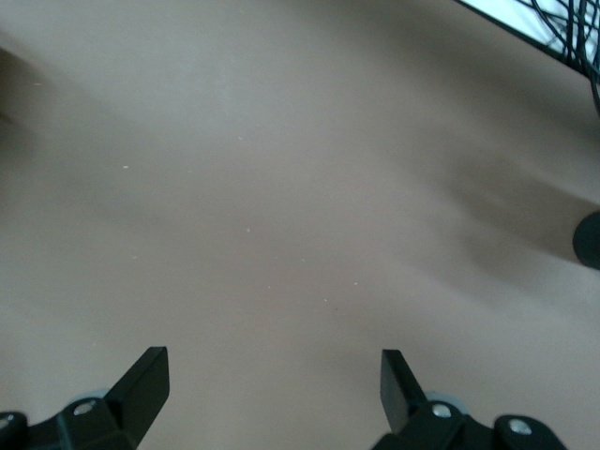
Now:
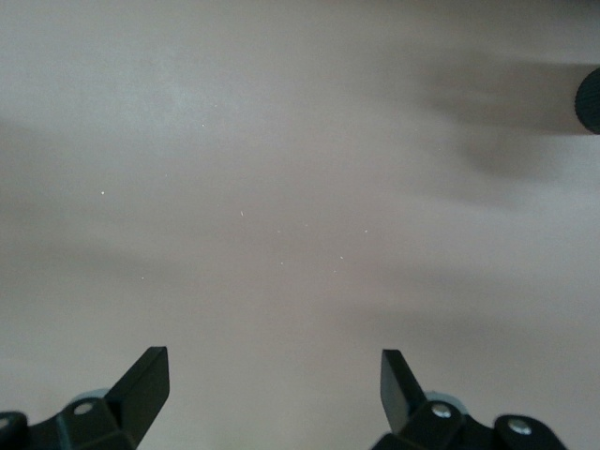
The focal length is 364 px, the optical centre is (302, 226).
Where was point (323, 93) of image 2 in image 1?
[359, 148]
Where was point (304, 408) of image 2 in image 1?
[243, 428]
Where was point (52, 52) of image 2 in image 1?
[126, 26]
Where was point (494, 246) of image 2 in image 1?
[465, 334]
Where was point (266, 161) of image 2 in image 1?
[287, 190]
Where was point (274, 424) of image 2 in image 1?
[209, 434]
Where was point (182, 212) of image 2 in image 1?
[193, 209]
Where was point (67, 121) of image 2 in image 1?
[116, 91]
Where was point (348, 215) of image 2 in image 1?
[344, 263]
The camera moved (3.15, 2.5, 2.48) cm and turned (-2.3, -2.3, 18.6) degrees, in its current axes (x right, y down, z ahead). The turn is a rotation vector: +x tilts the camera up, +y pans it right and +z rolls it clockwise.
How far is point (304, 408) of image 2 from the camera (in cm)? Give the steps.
In image 1: (243, 428)
Lens distortion: small
With the camera's turn undone = (243, 428) rotated by (2.3, 2.3, -18.6) degrees = (322, 415)
Parallax in x = 322 − 304 = 18 px
Pixels from centre = 322 − 302 = 20 px
Depth = (focal length × move right − pixels from centre × move ahead) ÷ parallax = (364 × 3.15 − 20 × 2.48) ÷ 18 = (1146.6 − 49.6) ÷ 18 = 1097 ÷ 18 = 60.9 cm
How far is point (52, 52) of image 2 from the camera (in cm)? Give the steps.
In image 1: (126, 26)
Lens distortion: small
With the camera's turn undone = (126, 26) rotated by (2.3, 2.3, -18.6) degrees = (84, 76)
Parallax in x = 84 − 52 = 32 px
Pixels from centre = 84 − 302 = -218 px
Depth = (focal length × move right − pixels from centre × move ahead) ÷ parallax = (364 × 3.15 − (-218) × 2.48) ÷ 32 = (1146.6 − (-540.64)) ÷ 32 = 1687.24 ÷ 32 = 52.7 cm
